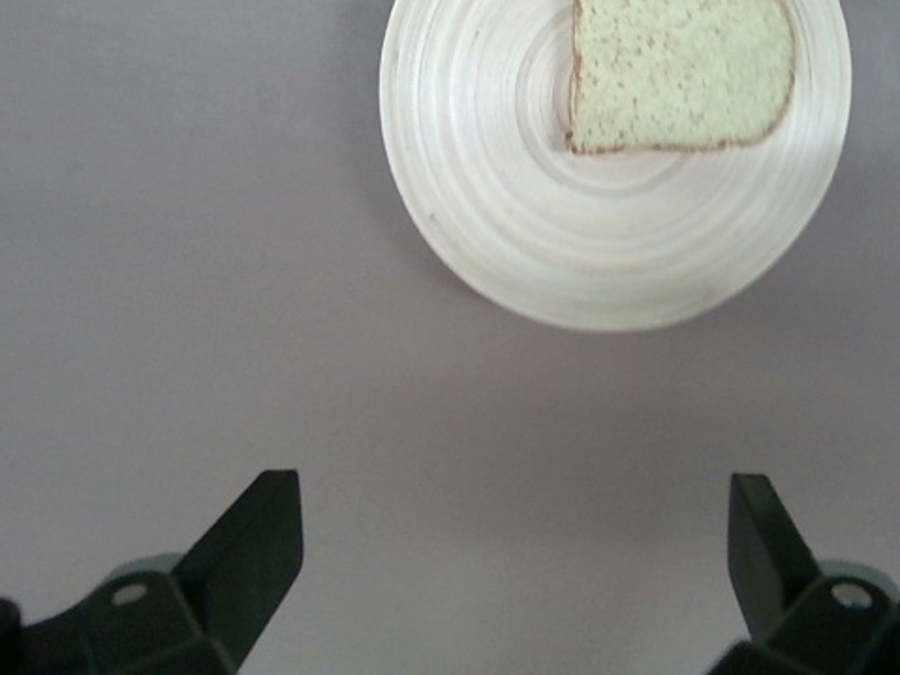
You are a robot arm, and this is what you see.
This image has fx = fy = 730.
Would the plate at 639,241 get closer to the centre if the camera's view shifted right?
Options: no | yes
yes
In standard image coordinates, is the x value of the plate at 639,241 less than half the image width?
Options: yes | no
no
